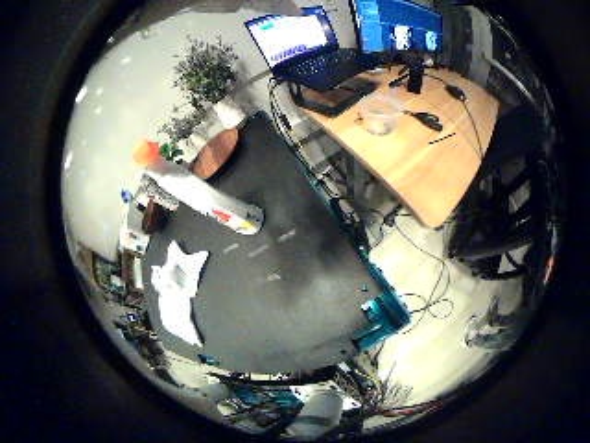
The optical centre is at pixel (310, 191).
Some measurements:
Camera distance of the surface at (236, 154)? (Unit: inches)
I'd say 17.9 inches.
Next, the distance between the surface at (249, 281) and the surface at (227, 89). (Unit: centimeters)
Approximately 72.9 centimeters.
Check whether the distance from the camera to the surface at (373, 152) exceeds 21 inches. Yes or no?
No
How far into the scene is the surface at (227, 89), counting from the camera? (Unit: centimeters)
I'd say 47.4 centimeters.
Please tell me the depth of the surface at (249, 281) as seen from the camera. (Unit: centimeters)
23.8 centimeters, roughly.
